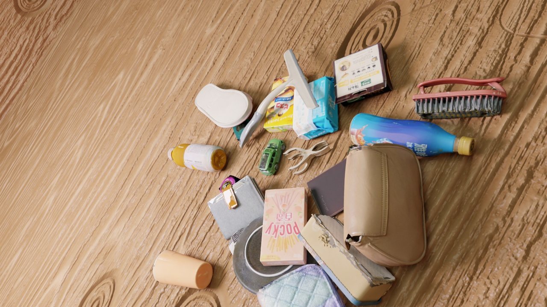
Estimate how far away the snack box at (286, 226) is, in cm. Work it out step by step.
Opposite edges: (283, 188), (282, 265)
Physical size ≈ 15.2 cm
Size in pixels = √((283 - 282)² + (265 - 188)²) = 77 px
Focal length ≈ 390 px
Distance from the camera = focal length · physical size / size in pixels = 390 · 15.2 / 77 = 77.0 cm
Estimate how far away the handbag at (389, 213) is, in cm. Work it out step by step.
Opposite edges: (379, 143), (387, 267)
Physical size ≈ 20.8 cm
Size in pixels = √((387 - 379)² + (267 - 143)²) = 124 px
Distance from the camera = focal length · physical size / size in pixels = 390 · 20.8 / 124 = 65.4 cm
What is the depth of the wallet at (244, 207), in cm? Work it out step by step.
Opposite edges: (216, 222), (261, 191)
Physical size ≈ 12.3 cm
Size in pixels = √((261 - 216)² + (222 - 191)²) = 55 px
Distance from the camera = focal length · physical size / size in pixels = 390 · 12.3 / 55 = 87.2 cm
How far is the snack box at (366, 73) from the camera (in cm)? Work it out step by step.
Opposite edges: (334, 83), (388, 65)
Physical size ≈ 12.1 cm
Size in pixels = √((388 - 334)² + (83 - 65)²) = 57 px
Distance from the camera = focal length · physical size / size in pixels = 390 · 12.1 / 57 = 82.8 cm
